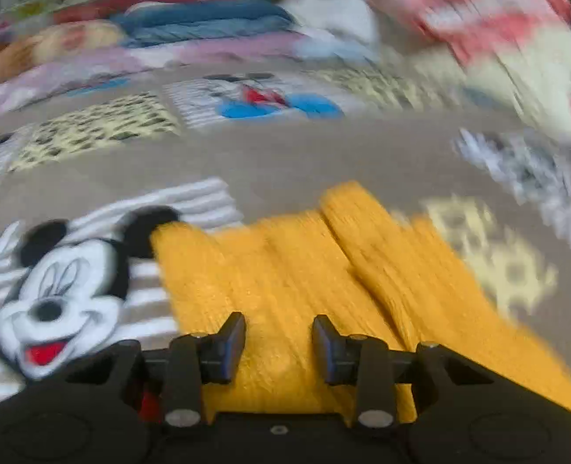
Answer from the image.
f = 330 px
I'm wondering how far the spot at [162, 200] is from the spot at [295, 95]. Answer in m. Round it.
0.36 meters
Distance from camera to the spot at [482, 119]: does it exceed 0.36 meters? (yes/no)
Yes
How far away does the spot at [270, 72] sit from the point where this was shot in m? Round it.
0.71 meters
